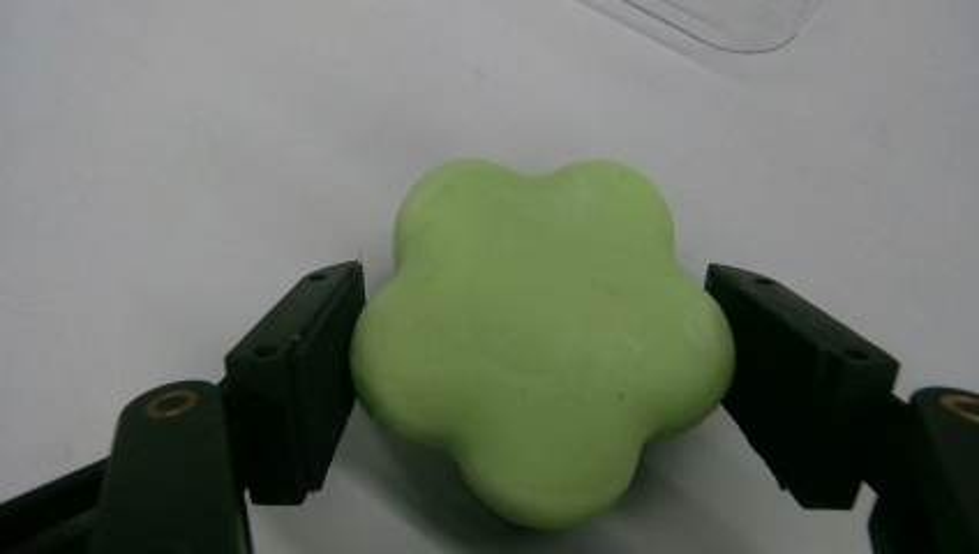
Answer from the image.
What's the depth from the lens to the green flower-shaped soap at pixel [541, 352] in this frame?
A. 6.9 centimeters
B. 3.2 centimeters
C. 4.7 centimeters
A.

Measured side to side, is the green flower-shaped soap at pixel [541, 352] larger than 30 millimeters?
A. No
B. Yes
B.

